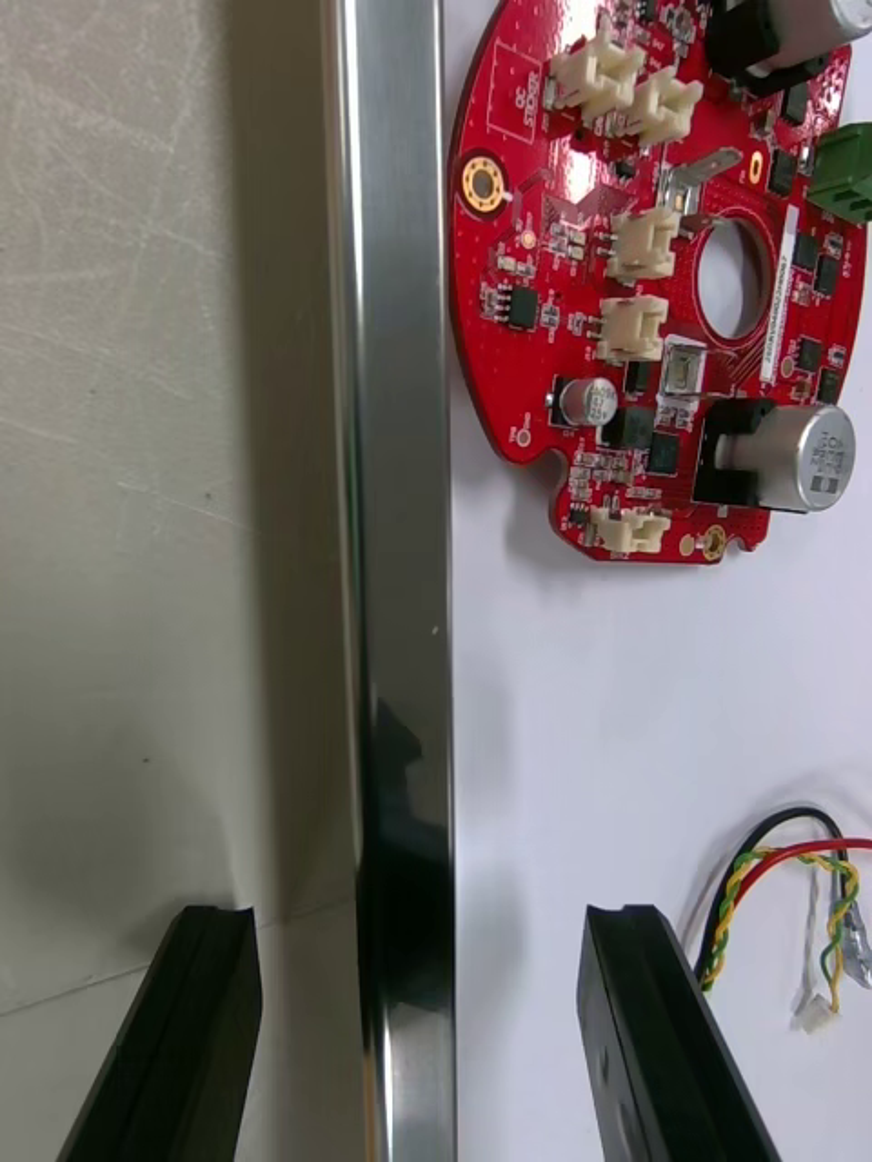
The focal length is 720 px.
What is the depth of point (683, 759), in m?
0.143
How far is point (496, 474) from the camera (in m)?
0.113
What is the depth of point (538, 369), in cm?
10.5
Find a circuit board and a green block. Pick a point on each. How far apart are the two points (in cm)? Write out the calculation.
Circuit board: at (535, 207), depth ≈ 9.9 cm
Green block: at (843, 167), depth ≈ 11.8 cm
Difference in the image plane ≈ 5.7 cm
Depth difference = 11.8 - 9.9 = 1.9 cm
Straight-line distance = √(difference in the image plane² + depth difference²) = √(5.7² + 1.9²) = 6.0 cm
